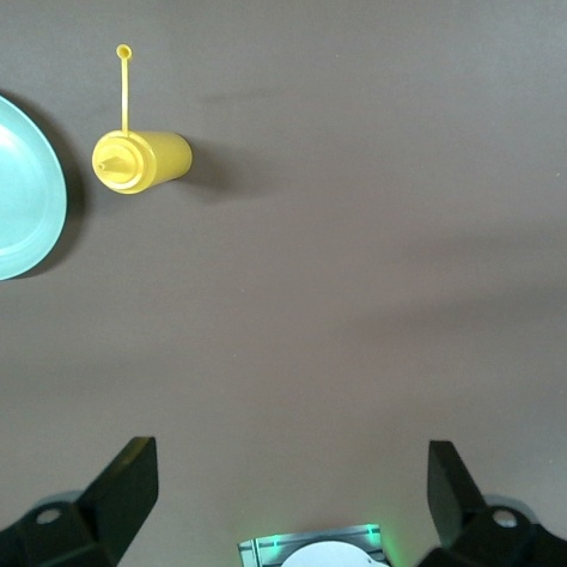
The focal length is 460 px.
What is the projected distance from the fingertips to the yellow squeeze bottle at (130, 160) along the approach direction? 19.8 cm.
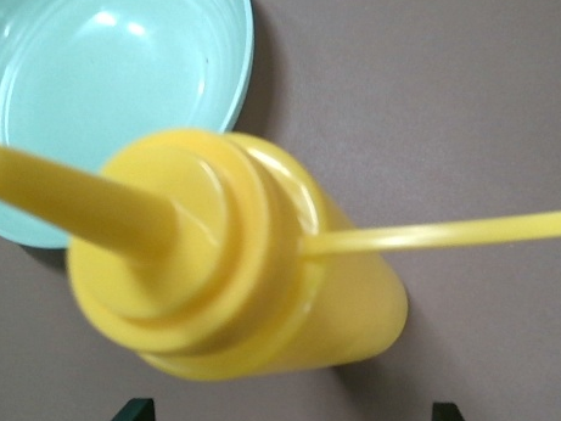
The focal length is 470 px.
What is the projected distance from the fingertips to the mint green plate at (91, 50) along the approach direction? 14.0 cm.
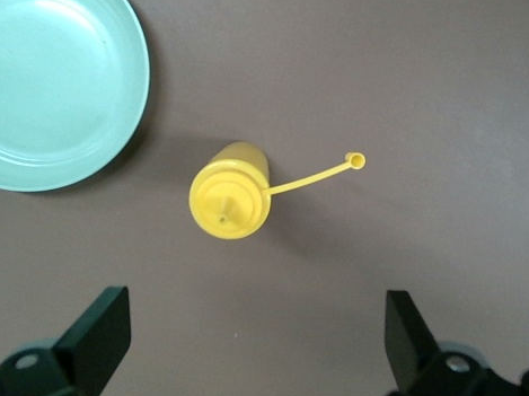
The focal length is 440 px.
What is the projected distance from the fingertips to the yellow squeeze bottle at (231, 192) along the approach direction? 8.1 cm.
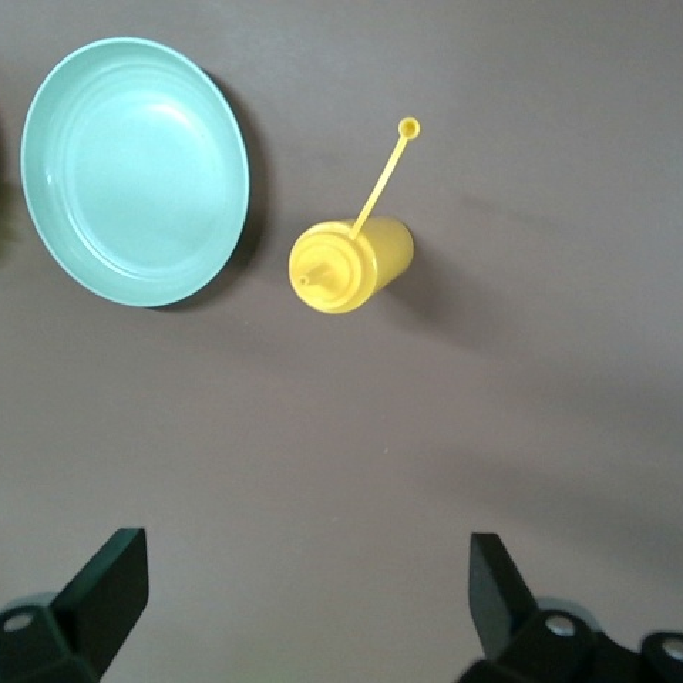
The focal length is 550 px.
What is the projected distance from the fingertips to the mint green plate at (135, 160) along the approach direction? 30.1 cm.
